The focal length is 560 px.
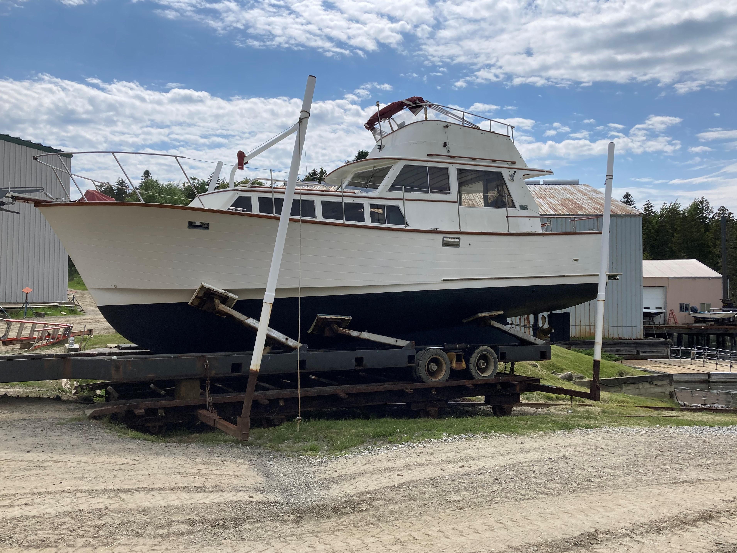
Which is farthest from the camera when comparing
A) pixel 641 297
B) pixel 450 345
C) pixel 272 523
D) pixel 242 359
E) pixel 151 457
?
pixel 641 297

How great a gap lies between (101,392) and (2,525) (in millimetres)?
5274

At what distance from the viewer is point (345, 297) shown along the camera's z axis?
798 cm

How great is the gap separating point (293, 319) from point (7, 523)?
442cm

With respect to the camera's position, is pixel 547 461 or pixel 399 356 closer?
pixel 547 461

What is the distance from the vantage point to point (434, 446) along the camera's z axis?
6.26 meters

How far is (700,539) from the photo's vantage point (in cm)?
389

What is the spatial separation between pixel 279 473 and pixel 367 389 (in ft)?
8.09

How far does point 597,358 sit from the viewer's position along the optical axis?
890cm

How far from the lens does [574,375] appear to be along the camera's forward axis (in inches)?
603

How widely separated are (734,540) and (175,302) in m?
6.28

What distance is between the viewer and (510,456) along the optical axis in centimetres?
585

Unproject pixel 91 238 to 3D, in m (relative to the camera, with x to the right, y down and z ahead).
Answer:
(-3.48, -0.47, 7.03)

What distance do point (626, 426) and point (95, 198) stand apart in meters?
7.76

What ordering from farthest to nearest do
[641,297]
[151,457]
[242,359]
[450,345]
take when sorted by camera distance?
[641,297] > [450,345] > [242,359] > [151,457]

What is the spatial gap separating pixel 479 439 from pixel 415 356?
183cm

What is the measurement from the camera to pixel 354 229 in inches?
309

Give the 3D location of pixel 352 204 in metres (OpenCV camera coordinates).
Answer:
(-0.24, -1.06, 8.25)

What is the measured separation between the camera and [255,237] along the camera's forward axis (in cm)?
732

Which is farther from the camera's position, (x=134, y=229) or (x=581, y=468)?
(x=134, y=229)

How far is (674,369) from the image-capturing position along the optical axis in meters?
20.6

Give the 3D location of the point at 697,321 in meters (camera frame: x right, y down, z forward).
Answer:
(19.61, 2.68, 33.03)

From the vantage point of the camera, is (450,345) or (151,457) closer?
(151,457)
